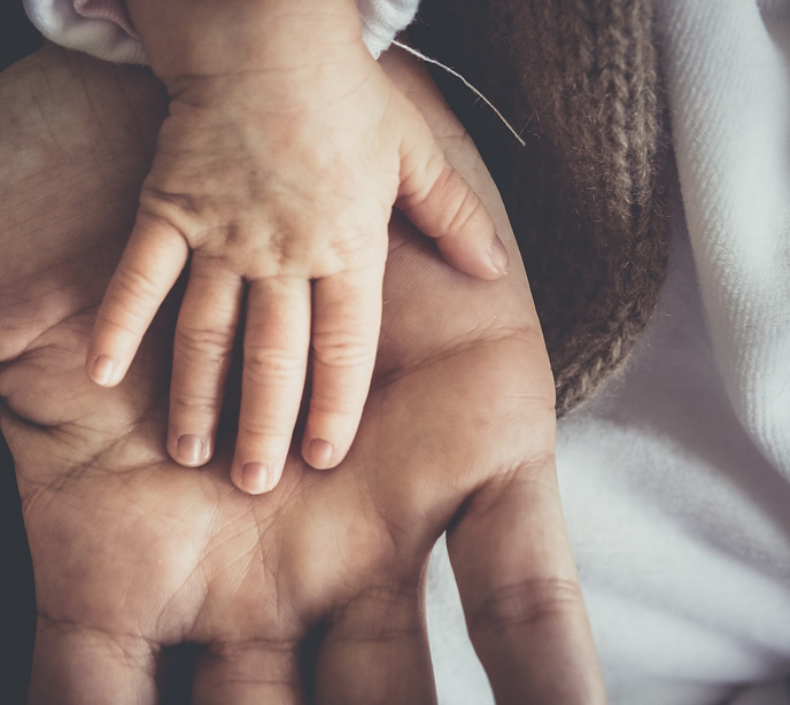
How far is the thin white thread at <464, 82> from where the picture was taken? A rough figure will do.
The camera is 17 cm from the thin white thread at <464, 82>.
